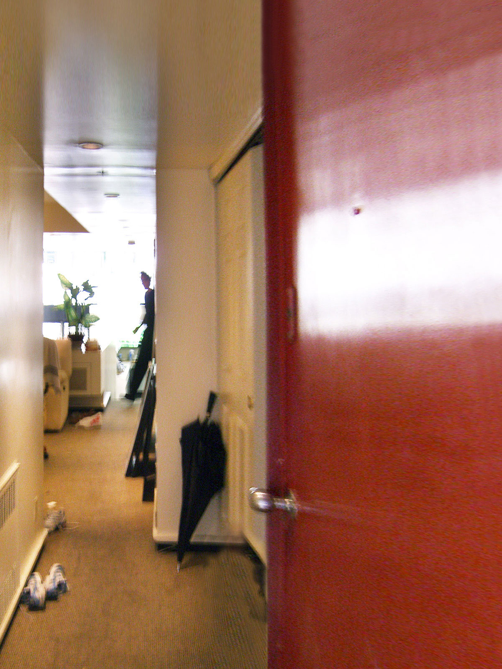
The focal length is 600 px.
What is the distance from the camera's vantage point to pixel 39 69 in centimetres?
194

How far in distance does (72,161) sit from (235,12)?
7.08ft

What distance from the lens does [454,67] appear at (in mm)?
519

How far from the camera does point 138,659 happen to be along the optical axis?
251 cm

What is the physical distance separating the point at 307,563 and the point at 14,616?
2487mm

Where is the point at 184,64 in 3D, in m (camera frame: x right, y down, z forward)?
(-0.21, -0.85, 1.89)

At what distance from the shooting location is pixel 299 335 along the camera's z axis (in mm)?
944

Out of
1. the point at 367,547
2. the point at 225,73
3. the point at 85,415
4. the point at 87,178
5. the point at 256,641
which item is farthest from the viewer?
the point at 85,415

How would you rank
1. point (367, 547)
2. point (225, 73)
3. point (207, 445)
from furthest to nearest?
point (207, 445) → point (225, 73) → point (367, 547)

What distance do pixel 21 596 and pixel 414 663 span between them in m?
2.88

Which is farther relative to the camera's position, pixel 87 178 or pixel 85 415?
pixel 85 415

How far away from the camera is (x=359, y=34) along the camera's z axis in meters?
0.71

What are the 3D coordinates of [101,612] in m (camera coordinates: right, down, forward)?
(-0.72, 1.34, 2.90)

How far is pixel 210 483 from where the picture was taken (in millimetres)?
3398

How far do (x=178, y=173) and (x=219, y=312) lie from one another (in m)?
0.85

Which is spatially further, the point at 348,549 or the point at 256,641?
the point at 256,641

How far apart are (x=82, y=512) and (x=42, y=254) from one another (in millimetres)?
1820

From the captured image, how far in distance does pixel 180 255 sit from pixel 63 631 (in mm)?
2050

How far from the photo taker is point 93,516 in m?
4.11

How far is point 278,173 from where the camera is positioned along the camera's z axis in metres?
1.03

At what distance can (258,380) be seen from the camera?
2764 mm

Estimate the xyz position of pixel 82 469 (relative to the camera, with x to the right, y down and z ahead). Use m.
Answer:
(-1.44, 1.15, 5.12)
